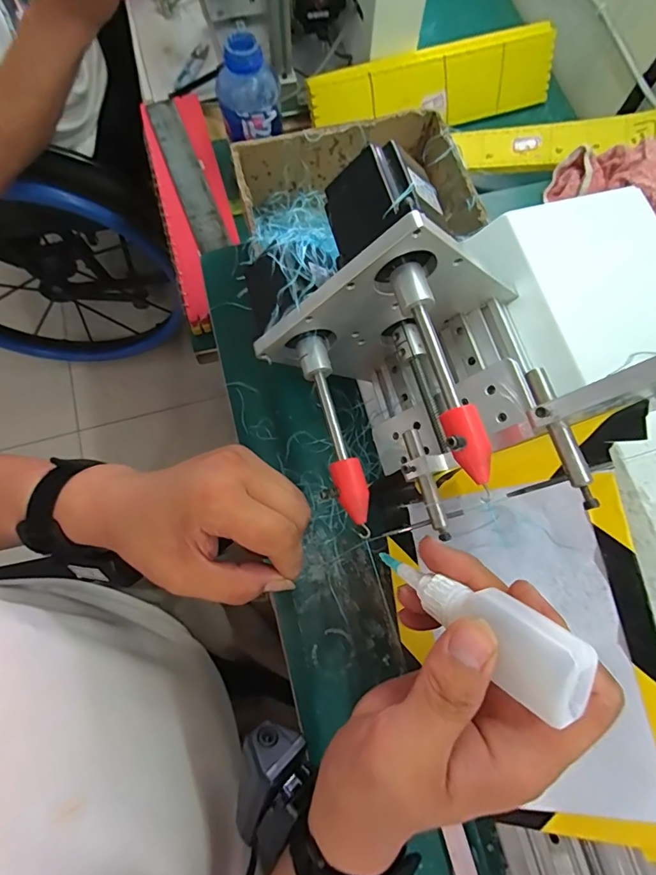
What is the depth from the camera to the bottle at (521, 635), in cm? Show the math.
Edge pixels: (380, 553), (588, 704)
Real span across the view ≈ 11.7 cm
Span in the image = √((588 - 380)² + (704 - 553)²) = 257 px
Focal length ≈ 460 px
Depth = focal length × real span / span in the image = 460 × 11.7 / 257 = 20.9 cm
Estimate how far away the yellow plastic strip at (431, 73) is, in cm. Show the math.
Edge pixels: (311, 117), (552, 61)
Real span across the view ≈ 33.6 cm
Span in the image = √((552 - 311)² + (117 - 61)²) = 247 px
Depth = focal length × real span / span in the image = 460 × 33.6 / 247 = 62.6 cm
